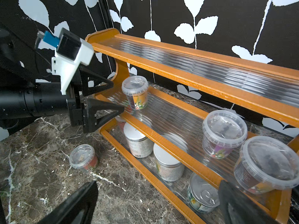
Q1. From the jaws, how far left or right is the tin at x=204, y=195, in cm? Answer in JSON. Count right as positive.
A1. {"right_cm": 10.3}

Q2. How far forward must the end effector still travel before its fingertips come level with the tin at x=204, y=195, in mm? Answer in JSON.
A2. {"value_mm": 110}

